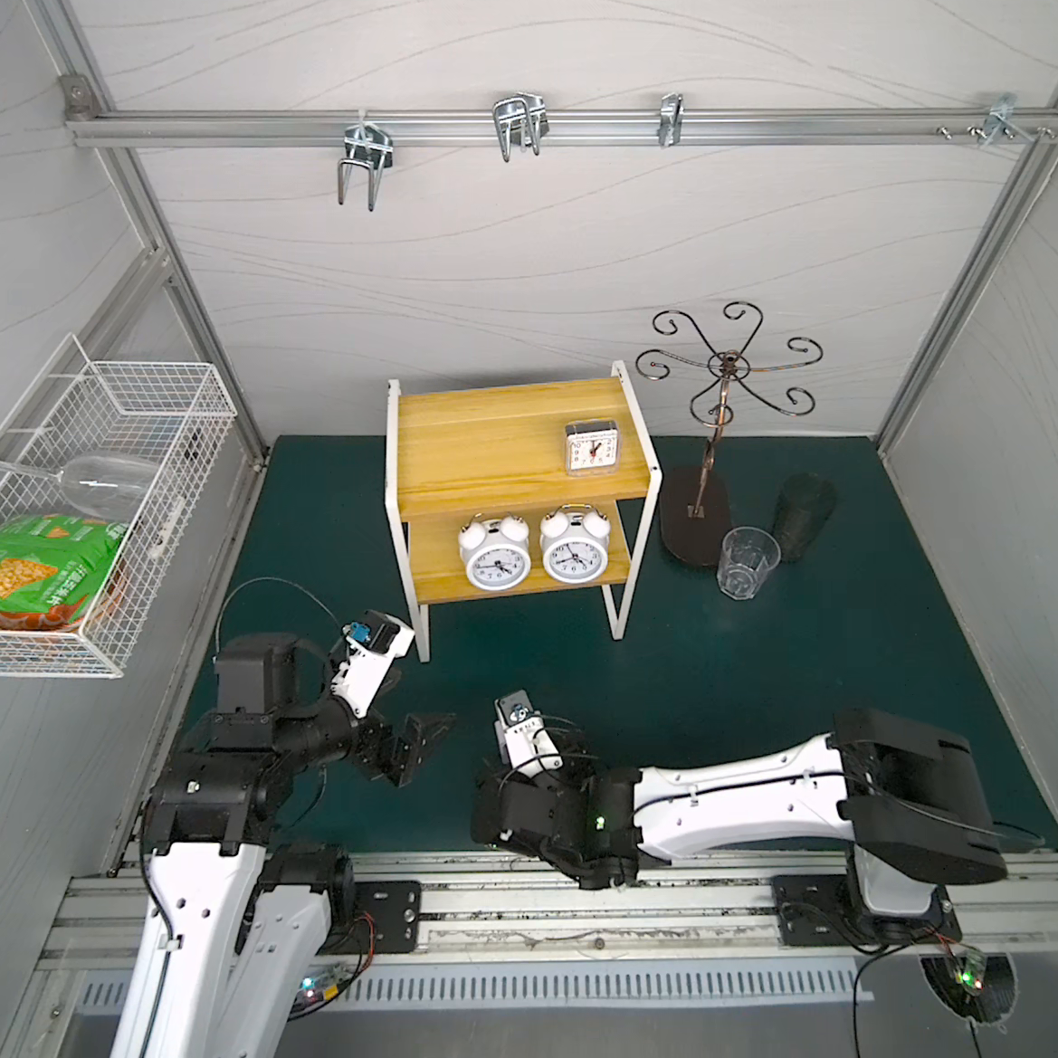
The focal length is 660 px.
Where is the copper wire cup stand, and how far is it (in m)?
(695, 500), 1.092 m
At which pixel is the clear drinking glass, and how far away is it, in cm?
(746, 554), 103.7 cm
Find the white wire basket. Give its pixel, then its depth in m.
(52, 543), 0.588 m
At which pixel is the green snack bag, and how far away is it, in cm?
(24, 573), 54.8 cm
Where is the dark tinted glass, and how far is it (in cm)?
(805, 502), 98.5 cm
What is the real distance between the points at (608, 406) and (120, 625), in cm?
56.0
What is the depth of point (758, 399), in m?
0.850
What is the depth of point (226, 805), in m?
0.471
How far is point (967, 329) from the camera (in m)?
1.050
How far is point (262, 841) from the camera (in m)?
0.495
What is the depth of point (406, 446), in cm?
77.9
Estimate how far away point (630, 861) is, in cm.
55.6
